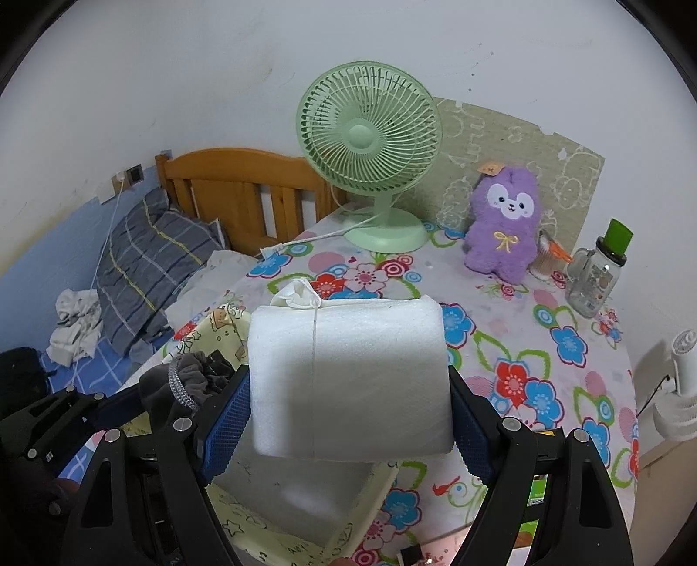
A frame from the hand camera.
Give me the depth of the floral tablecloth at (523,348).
313 millimetres
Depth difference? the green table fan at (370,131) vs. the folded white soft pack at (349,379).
206 millimetres
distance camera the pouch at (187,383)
114 millimetres
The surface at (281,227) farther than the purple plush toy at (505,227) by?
397 millimetres
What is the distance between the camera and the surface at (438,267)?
444 millimetres
